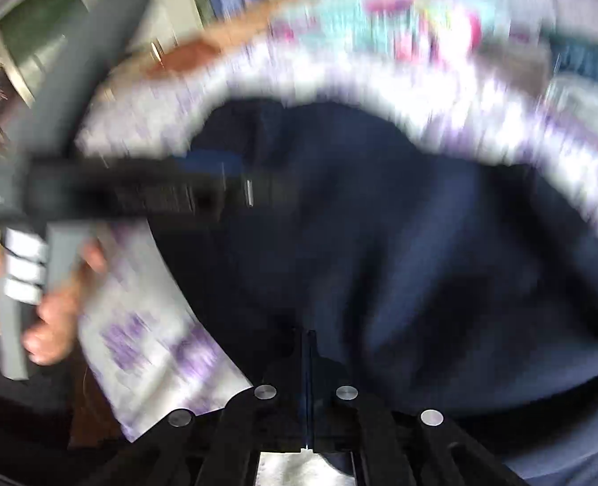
- how far away is the surface at x=504, y=112 from the camera in this shot
Reply in plain English.
- The distance from the camera to the surface at x=504, y=112 is 8.8 inches.
- How far away does the surface at x=267, y=476 sit from the point where this was shot? Reply in plain English.
- From the lens, the surface at x=267, y=476 is about 4.0 inches away.
- Give me the direct distance from the surface at x=270, y=59 to the surface at x=504, y=112. Reply in plain English.
- The distance from the surface at x=270, y=59 to the surface at x=504, y=112 is 14.7 inches.
